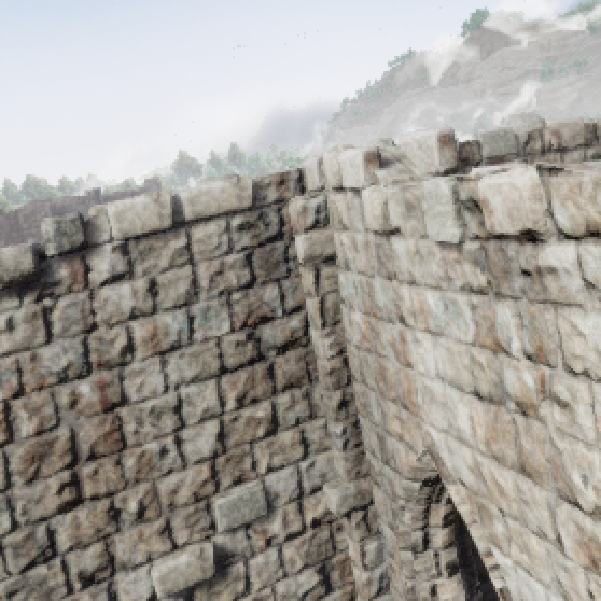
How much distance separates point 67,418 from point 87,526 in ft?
3.68

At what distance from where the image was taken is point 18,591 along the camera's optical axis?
7.73 meters

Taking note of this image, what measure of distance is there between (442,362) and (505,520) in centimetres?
126

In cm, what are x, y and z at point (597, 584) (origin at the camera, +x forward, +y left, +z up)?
(417, -183, -173)

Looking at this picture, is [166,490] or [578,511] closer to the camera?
[578,511]

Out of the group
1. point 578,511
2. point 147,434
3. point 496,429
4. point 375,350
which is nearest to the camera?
point 578,511

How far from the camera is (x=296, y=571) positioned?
8.48 m

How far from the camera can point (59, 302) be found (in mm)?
7444

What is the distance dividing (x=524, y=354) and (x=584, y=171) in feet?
4.53

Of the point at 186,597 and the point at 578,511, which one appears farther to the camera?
the point at 186,597

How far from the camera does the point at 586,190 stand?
3.34m

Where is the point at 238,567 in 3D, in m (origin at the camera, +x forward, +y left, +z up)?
(8.28, 0.58, -2.88)

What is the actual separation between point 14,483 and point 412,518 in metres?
3.83

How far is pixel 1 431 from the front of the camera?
7.46 meters

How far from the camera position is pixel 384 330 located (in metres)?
6.63

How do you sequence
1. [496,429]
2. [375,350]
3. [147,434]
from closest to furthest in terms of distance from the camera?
[496,429]
[375,350]
[147,434]

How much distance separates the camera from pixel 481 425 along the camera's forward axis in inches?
201

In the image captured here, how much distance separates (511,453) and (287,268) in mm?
3835

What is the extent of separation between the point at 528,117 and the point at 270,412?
5044mm

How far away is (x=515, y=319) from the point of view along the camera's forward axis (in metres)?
4.35

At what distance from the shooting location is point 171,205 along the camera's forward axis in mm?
7525

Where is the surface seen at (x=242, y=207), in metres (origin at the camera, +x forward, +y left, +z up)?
(7.67, 0.58, 1.03)

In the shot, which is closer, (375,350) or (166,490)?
(375,350)
